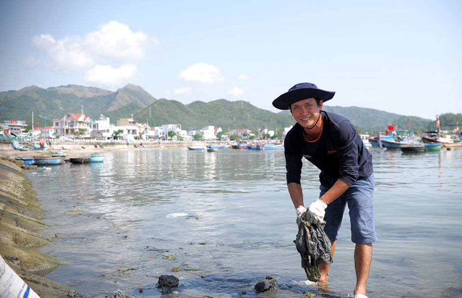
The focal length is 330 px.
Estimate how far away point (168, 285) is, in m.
4.293
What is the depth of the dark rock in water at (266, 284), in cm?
417.6
